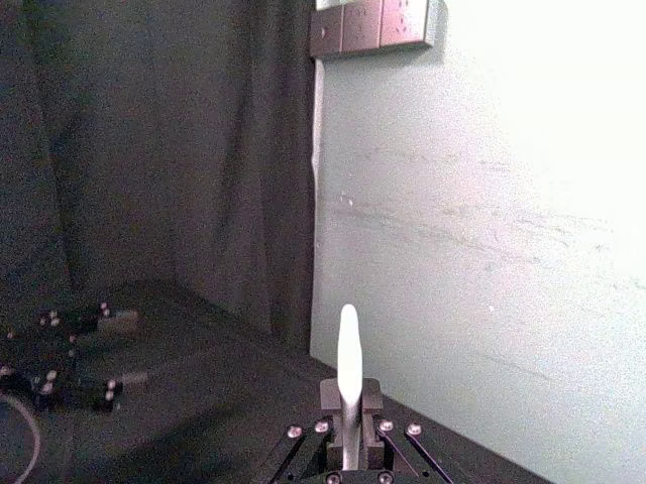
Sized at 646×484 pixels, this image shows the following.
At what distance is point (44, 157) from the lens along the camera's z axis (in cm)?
66.6

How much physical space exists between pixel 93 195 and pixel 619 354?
91.3 centimetres

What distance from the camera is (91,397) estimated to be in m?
0.305

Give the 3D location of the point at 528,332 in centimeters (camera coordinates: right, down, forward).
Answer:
(34.4, 15.0, 66.0)

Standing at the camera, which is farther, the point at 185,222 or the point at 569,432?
the point at 185,222

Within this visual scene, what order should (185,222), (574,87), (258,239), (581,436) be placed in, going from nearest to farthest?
(574,87)
(581,436)
(185,222)
(258,239)

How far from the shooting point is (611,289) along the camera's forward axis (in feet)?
1.891

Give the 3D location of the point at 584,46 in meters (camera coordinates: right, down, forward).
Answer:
(0.370, -0.277, 0.555)

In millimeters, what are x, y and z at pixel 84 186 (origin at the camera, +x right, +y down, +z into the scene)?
(-434, -104, 720)

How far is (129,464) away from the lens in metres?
0.365

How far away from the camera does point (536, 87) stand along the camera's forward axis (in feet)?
1.973

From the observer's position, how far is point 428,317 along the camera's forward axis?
77.9 cm

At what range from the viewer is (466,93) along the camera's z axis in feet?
2.197

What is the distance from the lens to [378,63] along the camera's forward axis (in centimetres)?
77.2

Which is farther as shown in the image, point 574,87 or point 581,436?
point 581,436

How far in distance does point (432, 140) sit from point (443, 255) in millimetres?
213

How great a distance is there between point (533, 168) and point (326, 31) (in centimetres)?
48.1

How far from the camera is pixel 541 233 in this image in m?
0.627

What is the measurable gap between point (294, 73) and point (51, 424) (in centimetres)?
72.9

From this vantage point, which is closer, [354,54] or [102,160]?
[102,160]

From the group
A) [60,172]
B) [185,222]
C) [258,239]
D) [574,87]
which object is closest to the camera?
[574,87]

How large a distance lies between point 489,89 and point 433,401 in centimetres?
59.5

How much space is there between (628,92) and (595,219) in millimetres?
176
